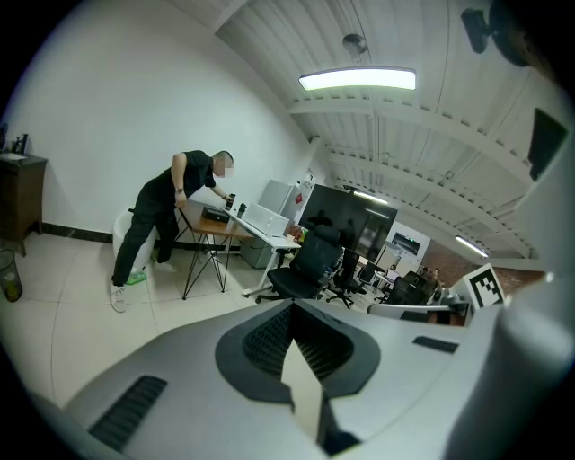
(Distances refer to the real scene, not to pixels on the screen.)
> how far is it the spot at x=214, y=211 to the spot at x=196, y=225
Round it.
0.4 m
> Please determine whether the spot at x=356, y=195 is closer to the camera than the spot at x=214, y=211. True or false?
False
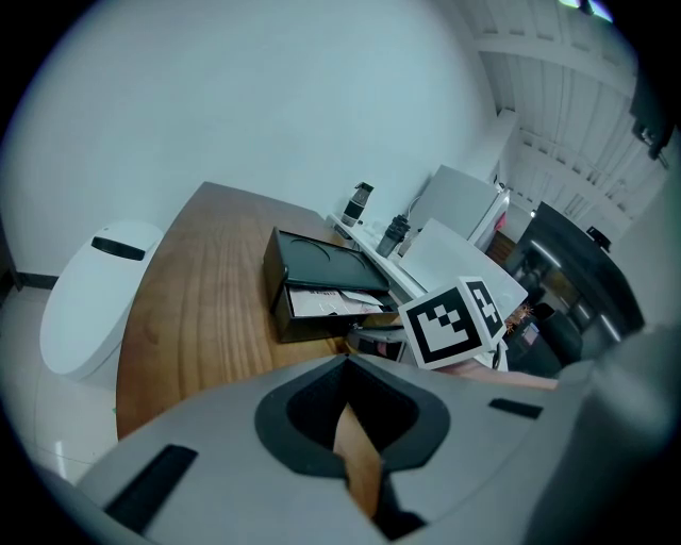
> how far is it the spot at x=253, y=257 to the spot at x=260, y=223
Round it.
0.2 m
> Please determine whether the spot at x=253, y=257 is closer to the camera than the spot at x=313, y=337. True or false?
False
